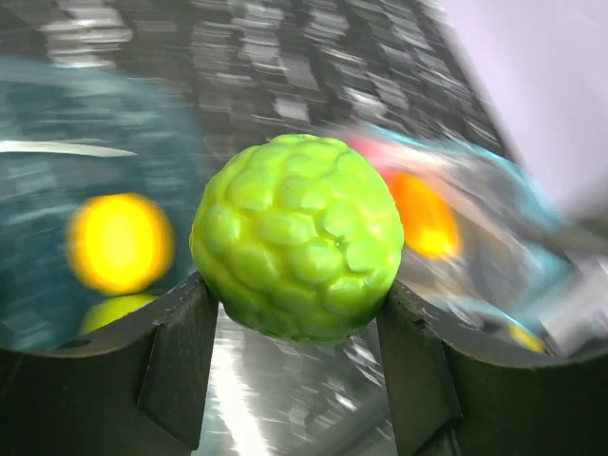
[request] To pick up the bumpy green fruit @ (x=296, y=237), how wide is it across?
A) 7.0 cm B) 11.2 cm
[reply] A)
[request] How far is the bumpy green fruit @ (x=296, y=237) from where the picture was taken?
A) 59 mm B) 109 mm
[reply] B)
